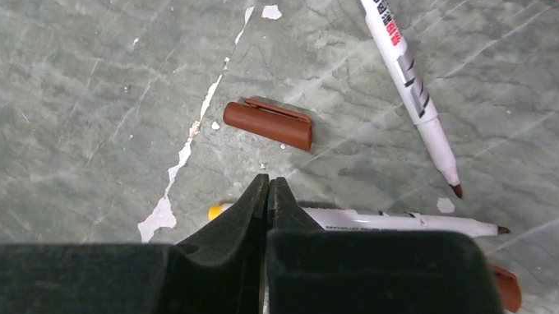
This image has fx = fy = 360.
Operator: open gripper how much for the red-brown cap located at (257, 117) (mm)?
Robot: Width-wise, the red-brown cap located at (257, 117) comes in at 15 millimetres.
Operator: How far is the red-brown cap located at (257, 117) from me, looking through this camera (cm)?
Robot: Measured from the camera, the red-brown cap located at (257, 117) is 15.9 centimetres away.
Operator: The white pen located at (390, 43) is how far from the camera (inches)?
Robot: Measured from the camera, the white pen located at (390, 43) is 5.3 inches away.
